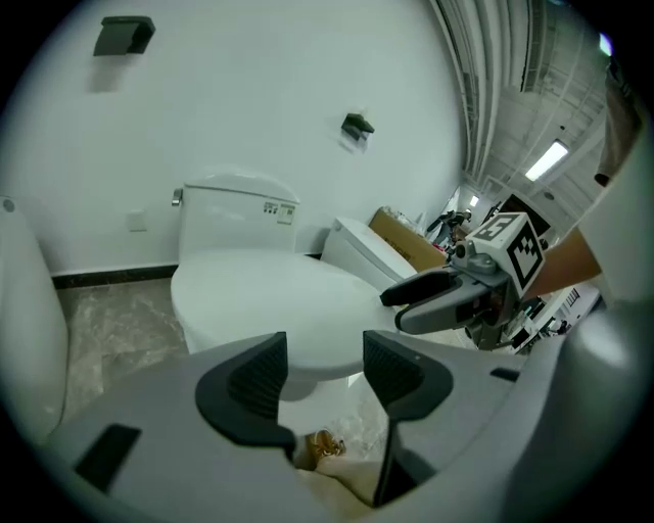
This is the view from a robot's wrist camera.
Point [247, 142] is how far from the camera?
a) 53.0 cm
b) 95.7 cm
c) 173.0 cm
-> a
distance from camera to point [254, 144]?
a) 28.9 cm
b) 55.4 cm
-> b
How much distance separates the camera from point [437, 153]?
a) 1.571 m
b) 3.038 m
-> a
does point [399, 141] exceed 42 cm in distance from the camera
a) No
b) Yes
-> b
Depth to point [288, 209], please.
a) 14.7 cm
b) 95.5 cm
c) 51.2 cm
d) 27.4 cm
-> c
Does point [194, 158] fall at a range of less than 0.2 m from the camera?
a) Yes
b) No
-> b
